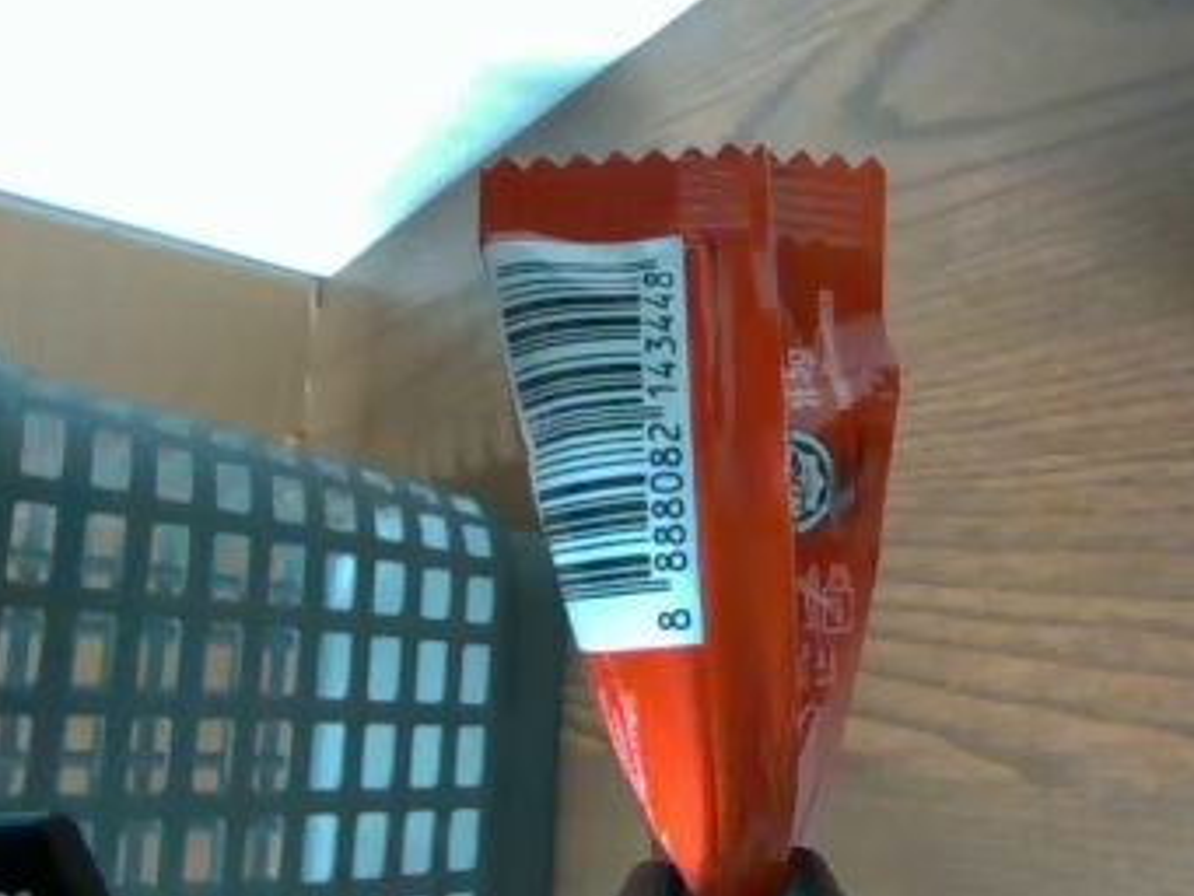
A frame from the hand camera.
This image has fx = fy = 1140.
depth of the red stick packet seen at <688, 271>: 9.0 cm
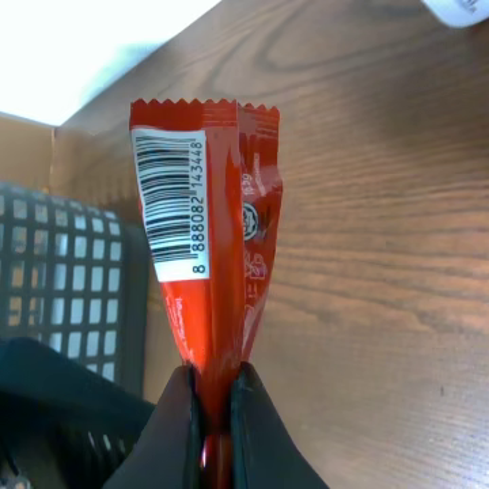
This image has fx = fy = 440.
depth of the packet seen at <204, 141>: 9.1 cm
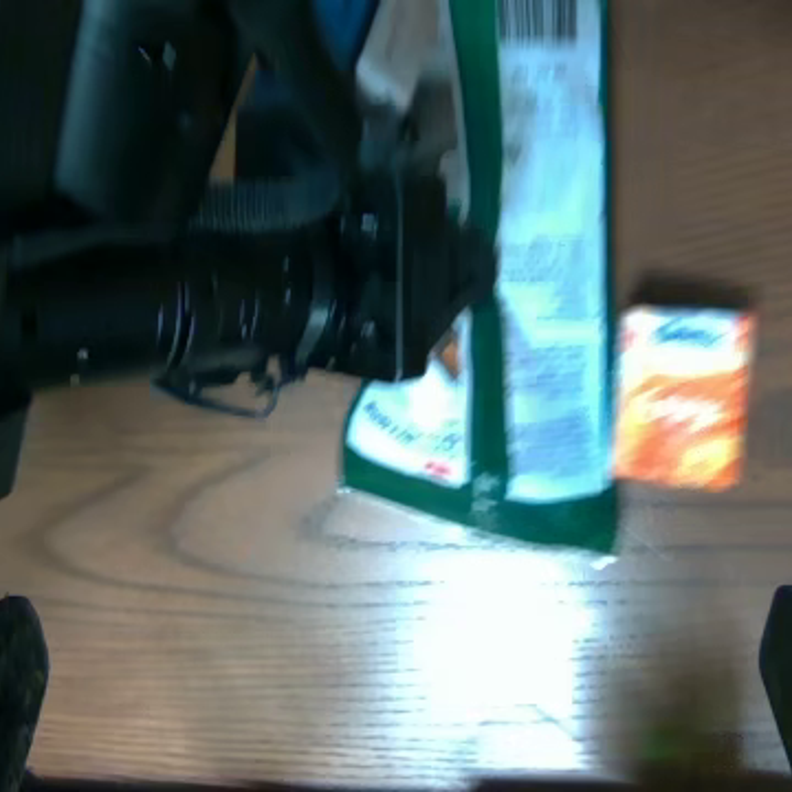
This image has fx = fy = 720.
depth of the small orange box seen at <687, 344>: 29.8 cm
